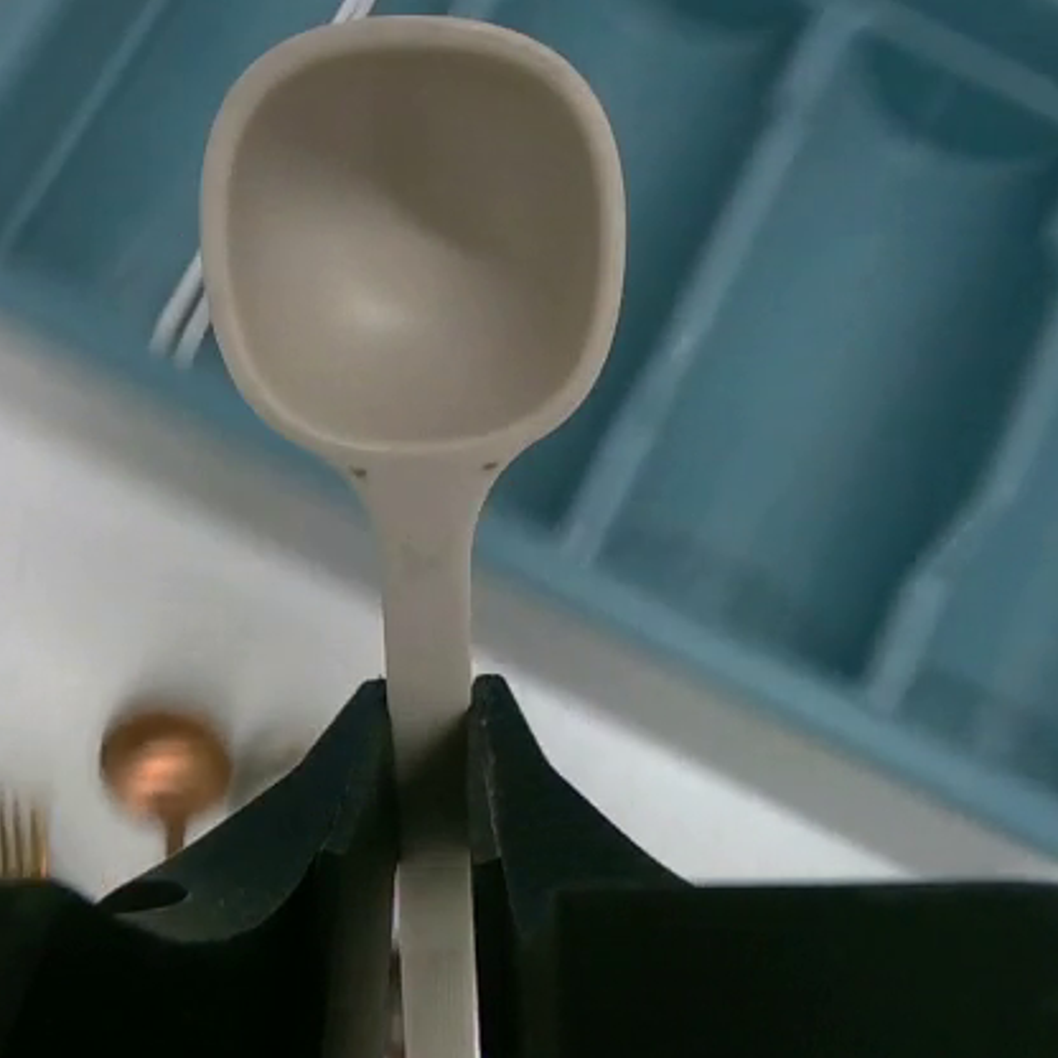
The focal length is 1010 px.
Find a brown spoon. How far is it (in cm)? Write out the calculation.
Location: (166, 764)
Edges: (123, 717), (207, 809)
Span in the image = sqrt((207 - 123)^2 + (809 - 717)^2) = 125 px
Actual span: about 4.6 cm
Depth = focal length * actual span / span in the image = 1010 * 4.6 / 125 = 37.2 cm
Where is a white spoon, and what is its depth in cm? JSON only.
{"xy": [413, 194], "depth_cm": 12.4}
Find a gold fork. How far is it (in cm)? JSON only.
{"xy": [13, 822], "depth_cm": 37.5}
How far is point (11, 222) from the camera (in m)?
0.350
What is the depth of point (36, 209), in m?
0.360
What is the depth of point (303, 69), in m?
0.113
